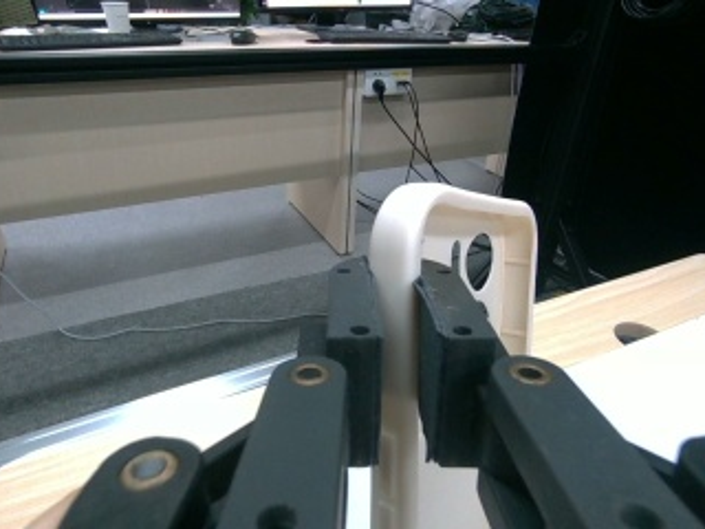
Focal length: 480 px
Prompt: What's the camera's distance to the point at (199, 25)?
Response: 1.54 metres.

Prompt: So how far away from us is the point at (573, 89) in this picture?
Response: 1.26 metres.

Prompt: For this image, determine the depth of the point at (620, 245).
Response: 1.34 metres.

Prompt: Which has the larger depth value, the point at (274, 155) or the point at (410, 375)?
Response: The point at (274, 155).

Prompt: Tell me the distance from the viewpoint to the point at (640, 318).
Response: 0.49 metres.

